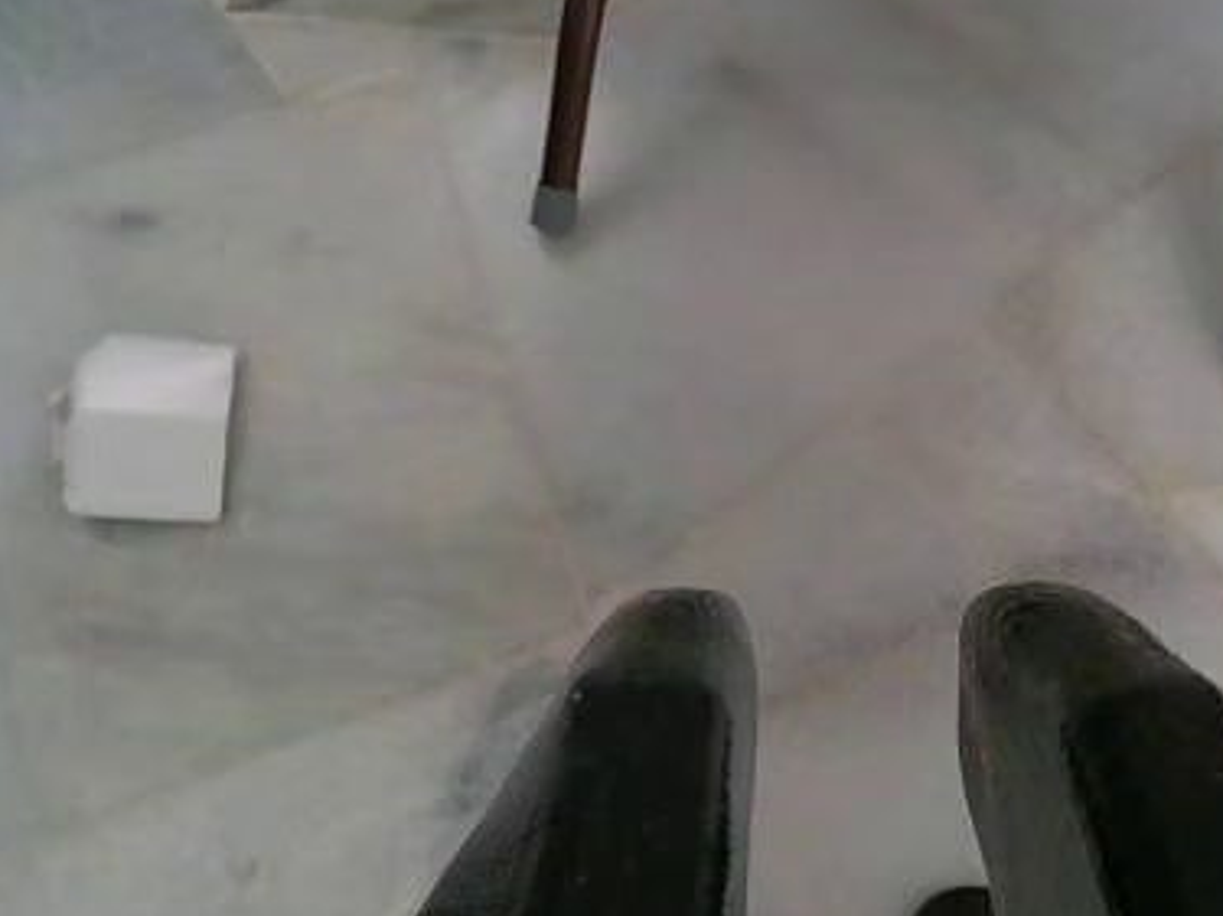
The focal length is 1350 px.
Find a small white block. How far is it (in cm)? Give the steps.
Position in the image: (145, 428)
Edges: (135, 520), (155, 335)
Apparent span = √((155 − 135)² + (520 − 335)²) = 186 px
True span ≈ 10.6 cm
Depth = focal length × true span / apparent span = 1350 × 10.6 / 186 = 76.9 cm
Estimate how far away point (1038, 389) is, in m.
0.729
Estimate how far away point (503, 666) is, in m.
0.707
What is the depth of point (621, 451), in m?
0.730
